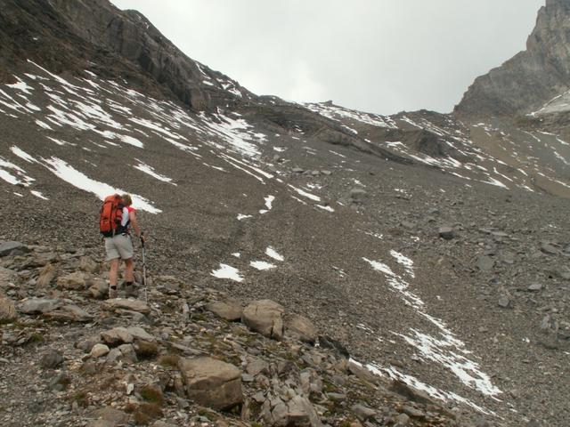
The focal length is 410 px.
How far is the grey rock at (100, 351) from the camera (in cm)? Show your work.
Edge pixels: (90, 350), (109, 350)
Actual size: about 32.5 cm
Apparent size = 109 - 90 = 19 px
Distance from the camera = focal length * actual size / apparent size = 410 * 32.5 / 19 = 701.3 cm
